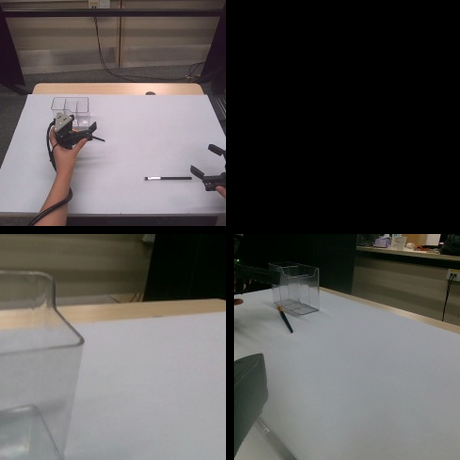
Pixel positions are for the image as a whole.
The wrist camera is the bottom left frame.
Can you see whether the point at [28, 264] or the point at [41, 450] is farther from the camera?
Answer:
the point at [28, 264]
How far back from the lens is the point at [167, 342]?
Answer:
0.35 m
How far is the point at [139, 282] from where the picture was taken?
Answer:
1.92 m
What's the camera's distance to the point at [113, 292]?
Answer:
1.84 m
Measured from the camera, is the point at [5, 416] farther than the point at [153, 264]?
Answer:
no
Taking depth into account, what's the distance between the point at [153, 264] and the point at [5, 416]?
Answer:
1.34 m
